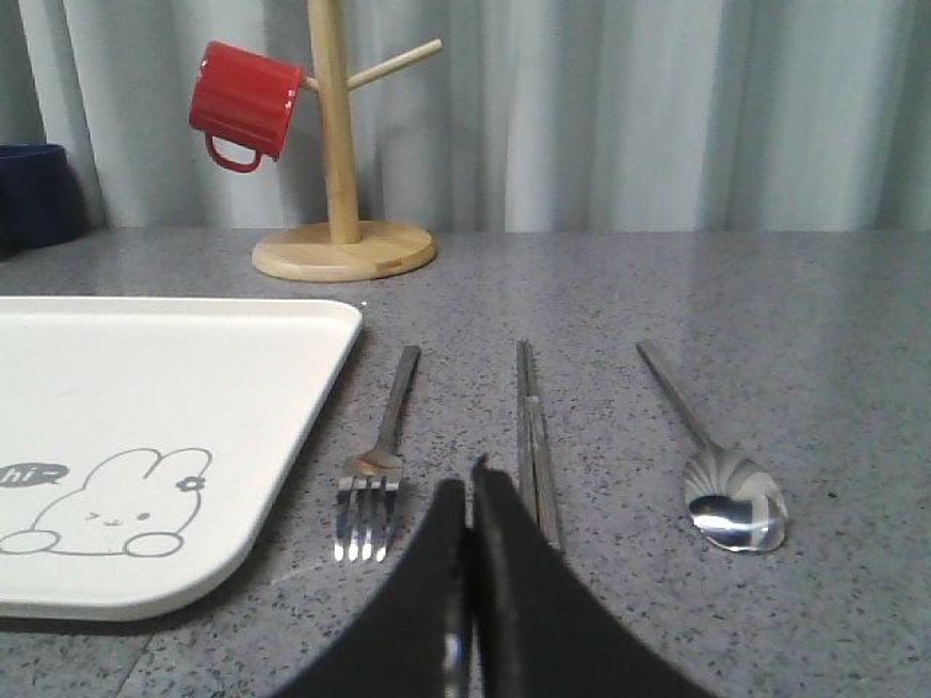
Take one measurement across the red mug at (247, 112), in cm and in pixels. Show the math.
True size ≈ 6.8 cm
Opposite edges: (192, 96), (288, 124)
Size in pixels = √((288 - 192)² + (124 - 96)²) = 100 px
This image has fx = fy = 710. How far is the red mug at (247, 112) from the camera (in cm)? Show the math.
Depth = focal length × true size / size in pixels = 710 × 6.8 / 100 = 48.3 cm
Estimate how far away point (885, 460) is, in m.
0.308
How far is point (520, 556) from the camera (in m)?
0.086
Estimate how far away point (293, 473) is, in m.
0.304
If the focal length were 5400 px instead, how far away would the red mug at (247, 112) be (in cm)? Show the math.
Depth = focal length × true size / size in pixels = 5400 × 6.8 / 100 = 367.2 cm
